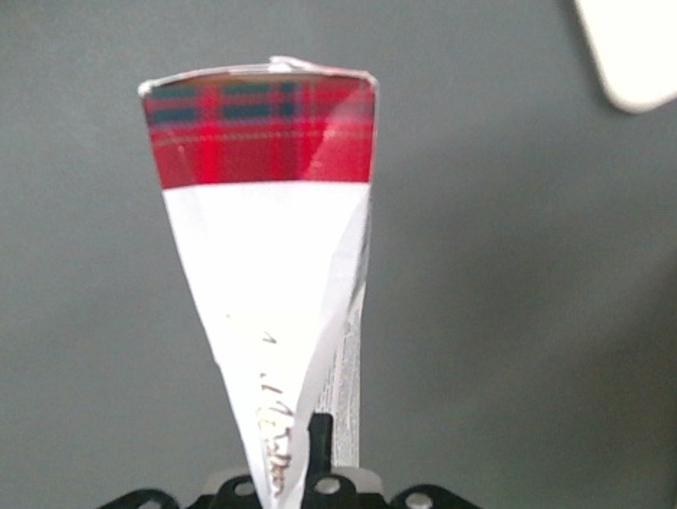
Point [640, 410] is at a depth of 22 inches.
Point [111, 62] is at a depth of 18 inches.
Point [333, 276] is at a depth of 4 inches.
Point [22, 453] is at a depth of 21 inches.
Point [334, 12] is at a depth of 18 inches.
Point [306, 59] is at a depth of 18 inches.
